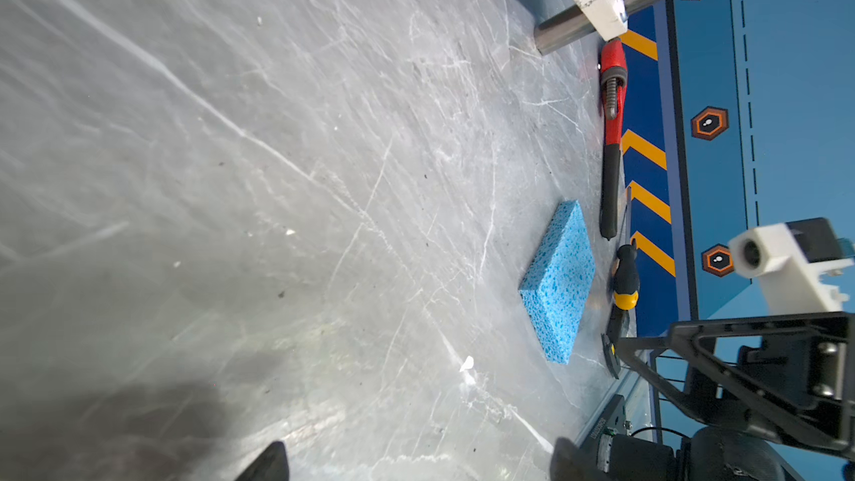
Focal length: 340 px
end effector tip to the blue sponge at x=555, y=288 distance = 20.1 centimetres
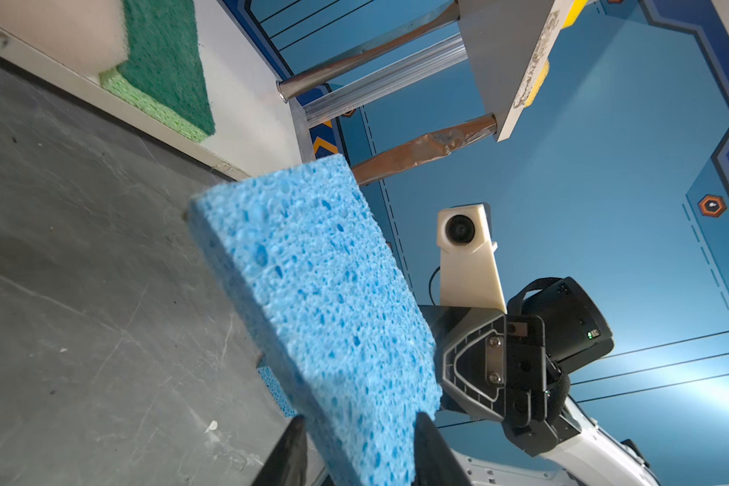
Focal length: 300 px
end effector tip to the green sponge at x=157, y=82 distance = 22.1 centimetres
